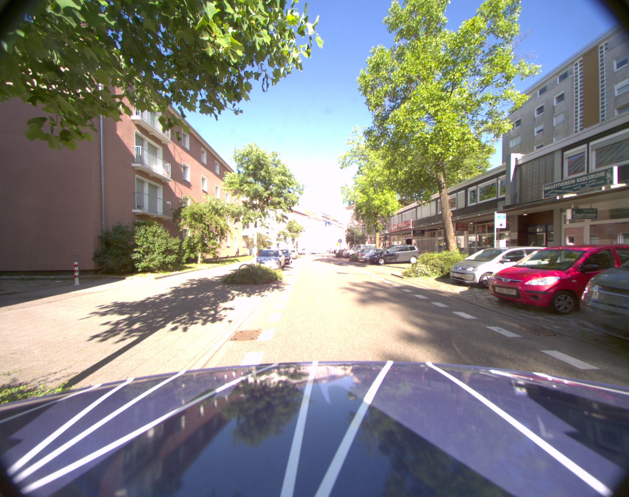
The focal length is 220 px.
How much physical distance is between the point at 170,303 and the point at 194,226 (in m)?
10.2

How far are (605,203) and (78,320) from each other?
20.2 metres

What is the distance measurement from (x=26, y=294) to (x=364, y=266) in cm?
1853

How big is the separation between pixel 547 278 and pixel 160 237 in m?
15.5

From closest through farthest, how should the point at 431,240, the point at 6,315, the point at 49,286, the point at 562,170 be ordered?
the point at 6,315 < the point at 49,286 < the point at 562,170 < the point at 431,240

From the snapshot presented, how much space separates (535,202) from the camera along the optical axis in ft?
45.0

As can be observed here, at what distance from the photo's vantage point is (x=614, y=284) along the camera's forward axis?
3.46 metres

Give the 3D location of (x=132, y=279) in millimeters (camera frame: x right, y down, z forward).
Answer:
(-8876, 1371, 10683)

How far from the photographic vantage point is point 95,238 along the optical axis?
11.0 m

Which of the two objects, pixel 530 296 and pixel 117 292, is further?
pixel 117 292

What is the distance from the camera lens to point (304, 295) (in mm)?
7877

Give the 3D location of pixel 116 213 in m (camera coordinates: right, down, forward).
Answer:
(-10.99, -2.05, 12.20)

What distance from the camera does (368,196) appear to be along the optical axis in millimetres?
23574

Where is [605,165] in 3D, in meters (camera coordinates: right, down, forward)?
(13.94, -4.09, 10.63)

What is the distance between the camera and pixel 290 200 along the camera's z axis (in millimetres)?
9832

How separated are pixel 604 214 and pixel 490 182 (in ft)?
23.0

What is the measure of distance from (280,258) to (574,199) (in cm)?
1532

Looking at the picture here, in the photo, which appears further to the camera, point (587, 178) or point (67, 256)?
point (67, 256)

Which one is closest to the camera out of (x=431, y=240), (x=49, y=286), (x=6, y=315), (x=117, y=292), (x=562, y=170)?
(x=6, y=315)

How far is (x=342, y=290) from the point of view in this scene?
28.2 ft

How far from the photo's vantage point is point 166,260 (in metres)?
12.3

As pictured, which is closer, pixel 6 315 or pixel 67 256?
pixel 6 315

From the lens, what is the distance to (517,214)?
1381 cm
